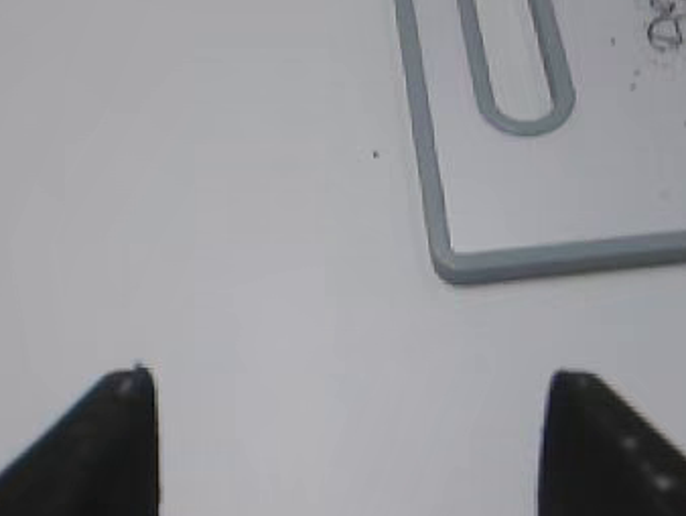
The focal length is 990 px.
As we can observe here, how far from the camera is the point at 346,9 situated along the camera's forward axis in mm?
448

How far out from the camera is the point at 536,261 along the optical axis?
14.84 inches

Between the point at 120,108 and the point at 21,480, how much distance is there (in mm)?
359

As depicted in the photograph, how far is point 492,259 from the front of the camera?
379mm

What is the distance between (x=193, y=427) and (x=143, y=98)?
5.99 inches

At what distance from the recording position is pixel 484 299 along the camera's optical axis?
0.38 metres

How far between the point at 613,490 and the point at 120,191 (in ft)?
1.13

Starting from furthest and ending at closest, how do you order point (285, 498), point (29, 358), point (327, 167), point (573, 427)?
point (327, 167), point (29, 358), point (285, 498), point (573, 427)

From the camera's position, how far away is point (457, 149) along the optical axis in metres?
0.40

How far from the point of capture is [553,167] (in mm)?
395

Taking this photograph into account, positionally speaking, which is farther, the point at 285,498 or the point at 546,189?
the point at 546,189

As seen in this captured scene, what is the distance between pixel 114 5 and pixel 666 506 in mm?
420

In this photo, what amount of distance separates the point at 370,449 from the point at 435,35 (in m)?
0.18

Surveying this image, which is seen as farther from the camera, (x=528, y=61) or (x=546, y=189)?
(x=528, y=61)

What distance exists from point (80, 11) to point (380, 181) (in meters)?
0.17

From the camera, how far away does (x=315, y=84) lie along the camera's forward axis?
0.43 m

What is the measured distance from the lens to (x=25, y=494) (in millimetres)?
90

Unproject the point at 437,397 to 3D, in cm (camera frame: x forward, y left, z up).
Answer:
(36.5, -3.4, -5.0)

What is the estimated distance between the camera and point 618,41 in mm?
419

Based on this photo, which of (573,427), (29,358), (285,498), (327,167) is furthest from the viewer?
(327,167)

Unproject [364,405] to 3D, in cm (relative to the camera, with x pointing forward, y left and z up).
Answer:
(36.6, -0.8, -5.3)

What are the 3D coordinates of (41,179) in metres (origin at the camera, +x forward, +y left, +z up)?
(0.421, 0.128, 0.033)
